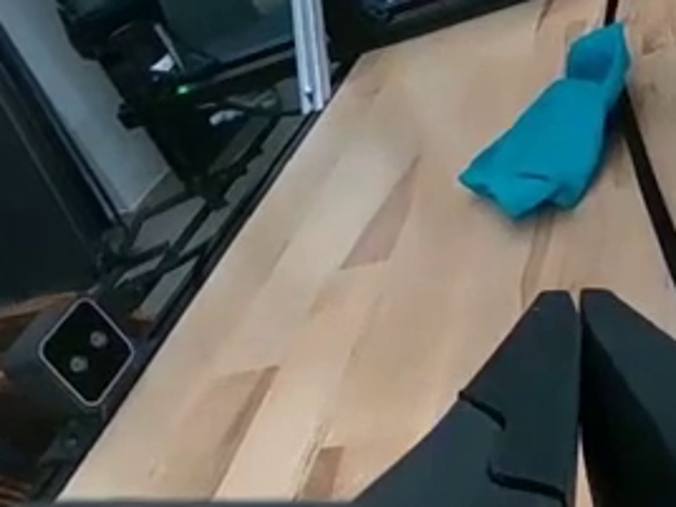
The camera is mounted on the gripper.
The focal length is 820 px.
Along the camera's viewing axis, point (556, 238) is 39.2 centimetres out.
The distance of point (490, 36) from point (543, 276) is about 34.2 centimetres.
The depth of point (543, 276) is 37.3 centimetres.
